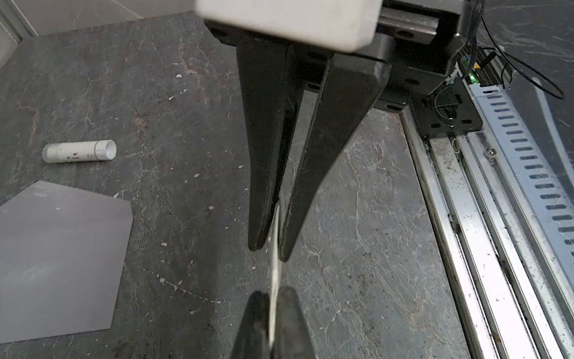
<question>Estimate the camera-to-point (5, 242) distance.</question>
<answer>0.437 m</answer>
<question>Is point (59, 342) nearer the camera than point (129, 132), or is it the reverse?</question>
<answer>point (59, 342)</answer>
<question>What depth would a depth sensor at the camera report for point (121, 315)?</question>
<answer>0.381 m</answer>
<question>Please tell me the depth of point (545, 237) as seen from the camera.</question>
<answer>0.362 m</answer>
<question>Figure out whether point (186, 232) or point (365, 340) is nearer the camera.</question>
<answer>point (365, 340)</answer>
